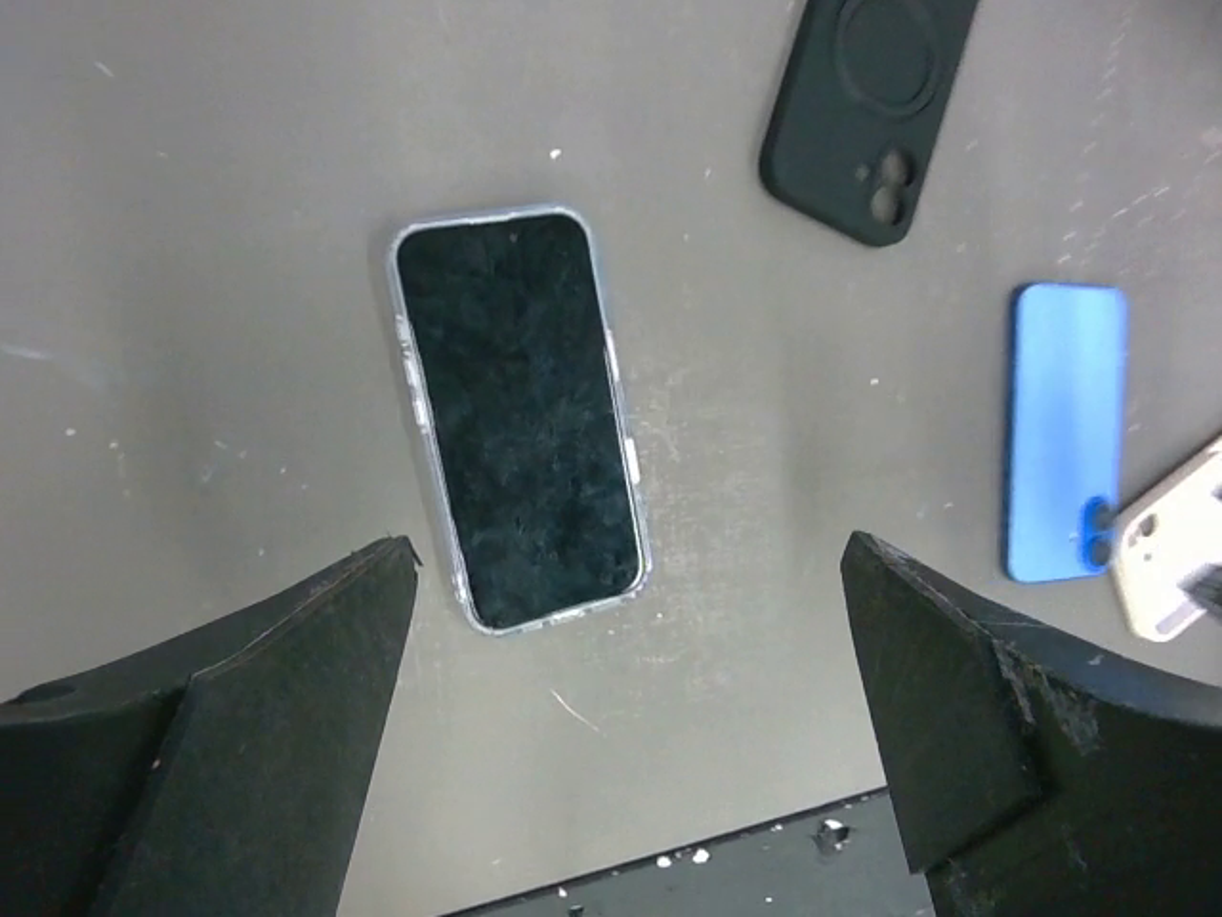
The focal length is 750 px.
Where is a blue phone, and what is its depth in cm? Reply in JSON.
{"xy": [1072, 329], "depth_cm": 36.4}
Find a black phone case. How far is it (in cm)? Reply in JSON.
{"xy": [871, 67], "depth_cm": 31.0}
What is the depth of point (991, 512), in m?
0.363
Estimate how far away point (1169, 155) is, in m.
0.388
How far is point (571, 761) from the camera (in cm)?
29.7
